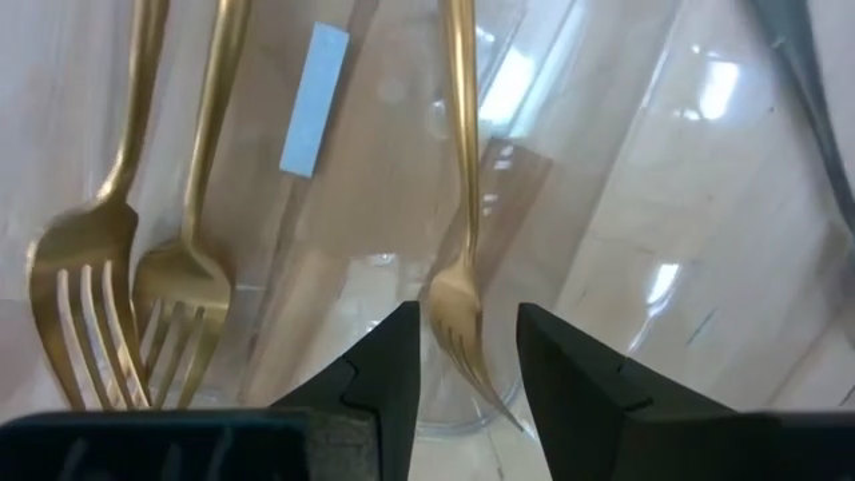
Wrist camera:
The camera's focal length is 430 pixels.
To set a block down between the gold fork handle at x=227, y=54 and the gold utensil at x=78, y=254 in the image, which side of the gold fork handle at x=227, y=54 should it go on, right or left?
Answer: Left.
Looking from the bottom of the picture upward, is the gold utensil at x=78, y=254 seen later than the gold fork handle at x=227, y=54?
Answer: No.
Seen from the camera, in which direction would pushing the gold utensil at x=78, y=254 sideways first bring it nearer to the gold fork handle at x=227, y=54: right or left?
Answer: Right.
